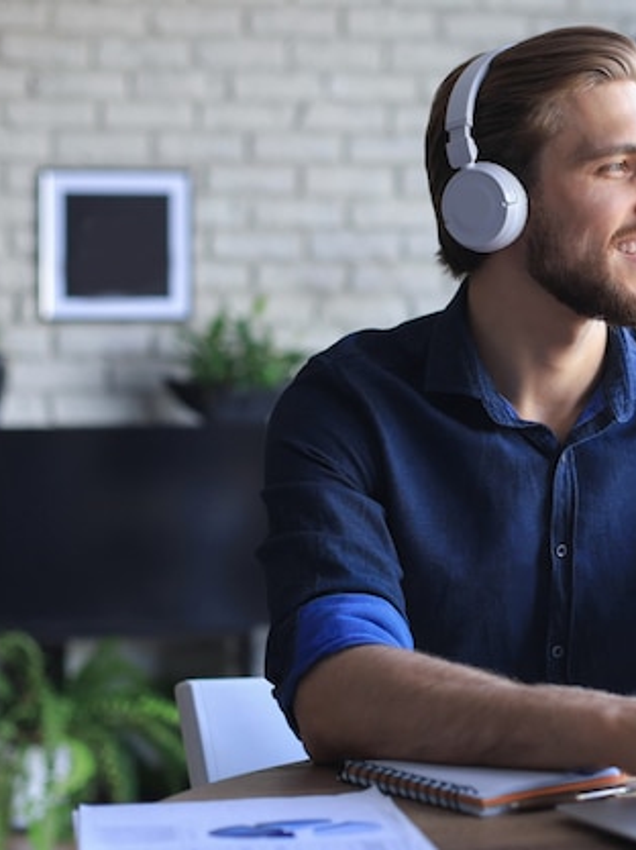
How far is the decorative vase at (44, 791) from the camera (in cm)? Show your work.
Endpoints: (43, 746), (20, 829)
Real span ~ 20.1 cm
Span in the image = sqrt((43 - 20)**2 + (829 - 746)**2) = 86 px
Focal length ~ 1720 px
Distance = focal length * real span / span in the image = 1720 * 20.1 / 86 = 402.0 cm
